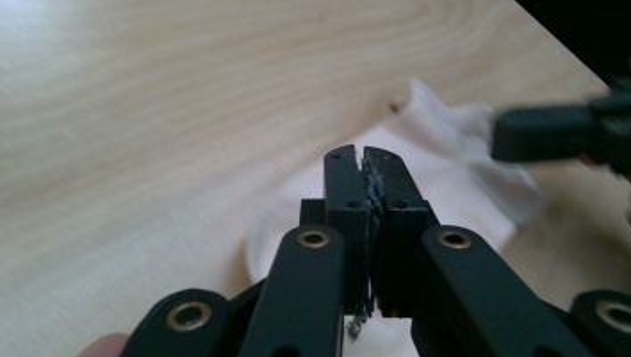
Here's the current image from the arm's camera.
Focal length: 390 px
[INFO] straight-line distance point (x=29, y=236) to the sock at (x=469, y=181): 0.194 m
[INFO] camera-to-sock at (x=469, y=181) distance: 0.210 m
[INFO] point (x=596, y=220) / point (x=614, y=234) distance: 0.015 m
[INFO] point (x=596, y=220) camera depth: 0.251 m
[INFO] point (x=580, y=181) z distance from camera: 0.272 m
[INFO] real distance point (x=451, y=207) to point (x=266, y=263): 0.104 m
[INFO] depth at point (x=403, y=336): 0.139 m
